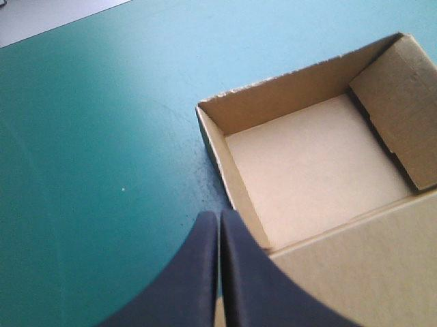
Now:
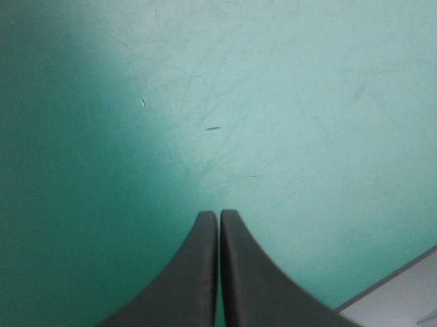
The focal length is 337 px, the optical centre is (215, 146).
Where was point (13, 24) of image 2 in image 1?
hidden
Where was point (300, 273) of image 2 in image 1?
out of view
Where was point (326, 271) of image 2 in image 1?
out of view
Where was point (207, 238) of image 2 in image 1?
on the gripper
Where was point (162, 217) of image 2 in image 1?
out of view
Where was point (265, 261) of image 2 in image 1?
on the gripper
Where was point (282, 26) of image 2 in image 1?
hidden
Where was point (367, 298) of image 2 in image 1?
out of view
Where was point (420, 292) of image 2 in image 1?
out of view
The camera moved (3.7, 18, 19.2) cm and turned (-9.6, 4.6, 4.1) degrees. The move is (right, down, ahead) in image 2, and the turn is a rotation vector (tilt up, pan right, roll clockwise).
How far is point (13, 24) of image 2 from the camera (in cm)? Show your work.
Same point in image 1: hidden, so can't triangulate
Depth ≈ 21.9 cm
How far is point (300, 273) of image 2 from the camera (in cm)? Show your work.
Same point in image 1: out of view, so can't triangulate
Depth ≈ 18.9 cm
